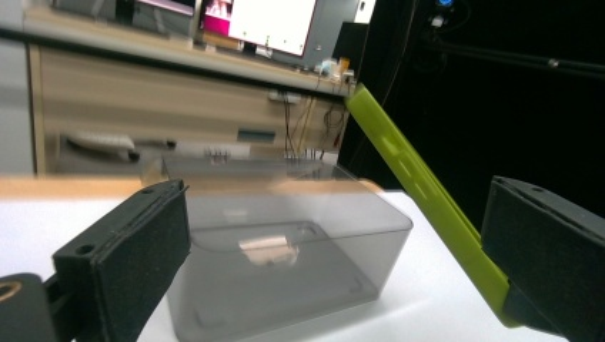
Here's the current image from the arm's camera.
Suppose the case at (420, 187) gets flicked horizontally so it leaves the picture as soon as possible. Does it go right or left?
[A] right [B] left
=> A
Which side edge of the image, left or right, would the case at (420, 187) reach if pushed sideways along the longest route out?
[A] right [B] left
=> B
